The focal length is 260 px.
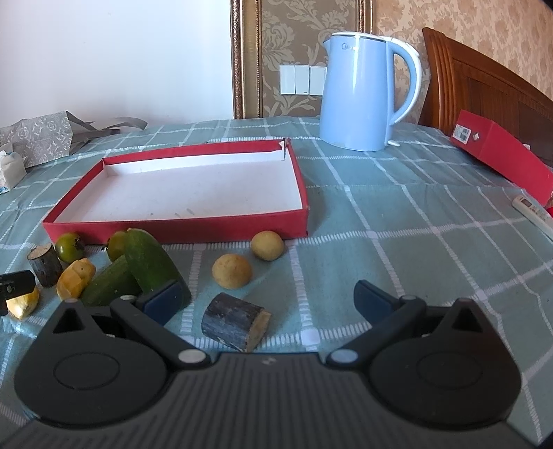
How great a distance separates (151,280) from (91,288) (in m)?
0.059

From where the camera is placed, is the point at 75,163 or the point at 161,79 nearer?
the point at 75,163

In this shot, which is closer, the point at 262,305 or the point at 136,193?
the point at 262,305

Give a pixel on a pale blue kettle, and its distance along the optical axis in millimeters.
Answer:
[363, 93], 426 millimeters

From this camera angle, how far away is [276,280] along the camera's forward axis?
0.222m

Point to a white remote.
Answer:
[534, 214]

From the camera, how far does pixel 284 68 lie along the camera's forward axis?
64.9 cm

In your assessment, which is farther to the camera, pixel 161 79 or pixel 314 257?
pixel 161 79

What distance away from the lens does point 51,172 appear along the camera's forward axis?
1.392 ft

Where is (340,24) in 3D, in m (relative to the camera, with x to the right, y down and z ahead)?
(0.196, -0.587, 0.580)

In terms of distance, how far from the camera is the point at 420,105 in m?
0.761

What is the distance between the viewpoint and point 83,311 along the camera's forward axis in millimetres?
65

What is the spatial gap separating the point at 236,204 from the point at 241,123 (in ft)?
1.283

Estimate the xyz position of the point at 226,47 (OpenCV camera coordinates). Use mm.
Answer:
(-152, -551, 664)

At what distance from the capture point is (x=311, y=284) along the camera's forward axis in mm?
218

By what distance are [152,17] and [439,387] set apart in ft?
3.159

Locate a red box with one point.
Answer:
(502,155)

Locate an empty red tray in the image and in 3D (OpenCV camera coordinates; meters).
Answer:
[178, 228], at (-0.093, 0.004, 0.237)

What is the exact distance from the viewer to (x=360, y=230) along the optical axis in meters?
0.278

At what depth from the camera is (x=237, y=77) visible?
2.104 ft

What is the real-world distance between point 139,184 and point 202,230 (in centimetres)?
19.0
